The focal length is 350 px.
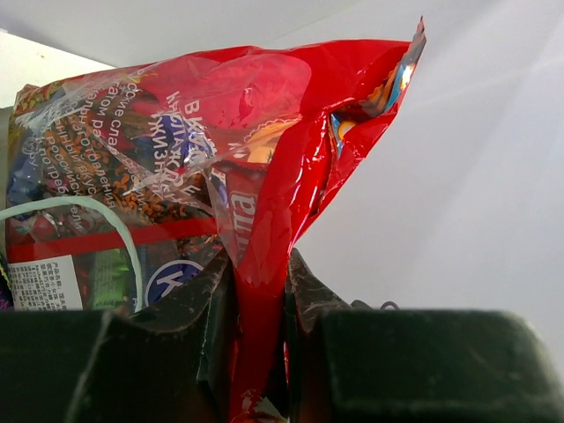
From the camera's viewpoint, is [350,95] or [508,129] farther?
[508,129]

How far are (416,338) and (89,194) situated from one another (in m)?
0.15

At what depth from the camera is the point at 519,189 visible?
2.237 feet

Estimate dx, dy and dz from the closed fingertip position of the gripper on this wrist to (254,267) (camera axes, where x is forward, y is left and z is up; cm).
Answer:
(-4.6, 0.1, 0.1)

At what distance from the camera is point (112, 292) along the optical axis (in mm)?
144

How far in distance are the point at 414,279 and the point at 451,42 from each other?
50.0 cm

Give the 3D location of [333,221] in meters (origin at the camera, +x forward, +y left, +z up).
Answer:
(0.823, -0.138, -0.016)

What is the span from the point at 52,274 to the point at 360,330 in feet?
0.51

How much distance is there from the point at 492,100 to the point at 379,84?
2.303 feet

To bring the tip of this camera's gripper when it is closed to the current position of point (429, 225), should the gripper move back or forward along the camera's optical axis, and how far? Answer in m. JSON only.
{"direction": "forward", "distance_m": 0.600}

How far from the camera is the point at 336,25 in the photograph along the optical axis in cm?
75.0

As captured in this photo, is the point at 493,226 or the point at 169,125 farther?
the point at 493,226

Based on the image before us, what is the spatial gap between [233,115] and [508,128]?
72.6 cm

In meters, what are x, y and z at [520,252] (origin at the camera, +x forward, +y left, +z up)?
(0.699, -0.501, -0.077)

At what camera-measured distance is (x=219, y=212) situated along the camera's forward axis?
0.12m

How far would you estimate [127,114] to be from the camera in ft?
0.49

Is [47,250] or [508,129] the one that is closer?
[47,250]

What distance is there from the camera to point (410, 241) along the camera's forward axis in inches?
30.27

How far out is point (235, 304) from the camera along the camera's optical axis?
83 mm

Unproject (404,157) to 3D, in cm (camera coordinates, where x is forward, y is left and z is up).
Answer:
(74.6, -27.8, 12.4)

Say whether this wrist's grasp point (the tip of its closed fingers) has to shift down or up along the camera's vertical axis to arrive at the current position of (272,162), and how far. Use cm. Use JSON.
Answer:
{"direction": "up", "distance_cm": 3.4}

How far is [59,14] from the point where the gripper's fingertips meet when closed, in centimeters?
57.8

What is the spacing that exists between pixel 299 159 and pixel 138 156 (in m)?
0.07

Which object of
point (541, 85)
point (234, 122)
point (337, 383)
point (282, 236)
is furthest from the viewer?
point (541, 85)

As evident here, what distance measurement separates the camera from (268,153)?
11.7 cm

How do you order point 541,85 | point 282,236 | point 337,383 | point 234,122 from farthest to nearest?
point 541,85 → point 234,122 → point 282,236 → point 337,383

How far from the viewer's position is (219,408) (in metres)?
0.07
